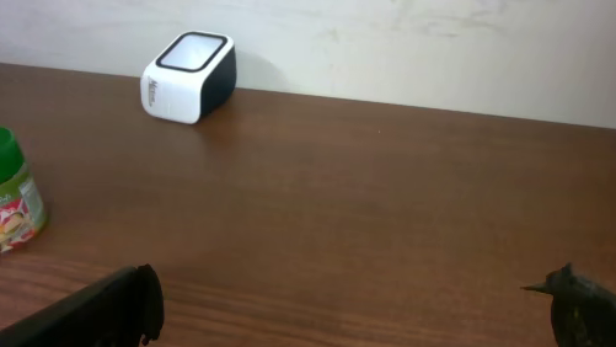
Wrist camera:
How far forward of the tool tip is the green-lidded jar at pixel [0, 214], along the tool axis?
roughly 174 millimeters

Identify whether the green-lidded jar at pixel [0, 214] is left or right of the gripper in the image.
left

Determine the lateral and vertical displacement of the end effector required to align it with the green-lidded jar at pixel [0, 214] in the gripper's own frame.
260 millimeters left / 98 millimeters down

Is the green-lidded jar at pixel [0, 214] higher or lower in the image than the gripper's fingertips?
higher

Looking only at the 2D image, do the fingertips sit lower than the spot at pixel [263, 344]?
no

